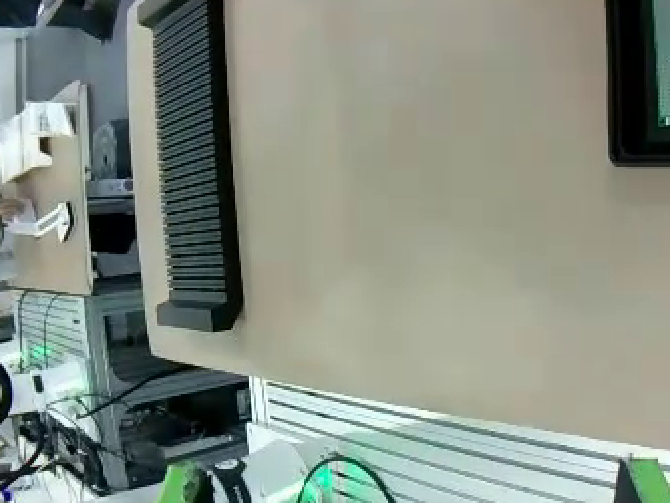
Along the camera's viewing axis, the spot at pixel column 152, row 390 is two hundred twelve centimetres out.
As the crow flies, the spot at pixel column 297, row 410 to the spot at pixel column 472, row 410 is fifty-five centimetres.
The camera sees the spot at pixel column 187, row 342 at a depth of one hundred six centimetres.
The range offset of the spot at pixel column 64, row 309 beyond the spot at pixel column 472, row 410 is one hundred forty-nine centimetres.
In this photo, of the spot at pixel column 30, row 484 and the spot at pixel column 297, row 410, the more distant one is the spot at pixel column 30, row 484.
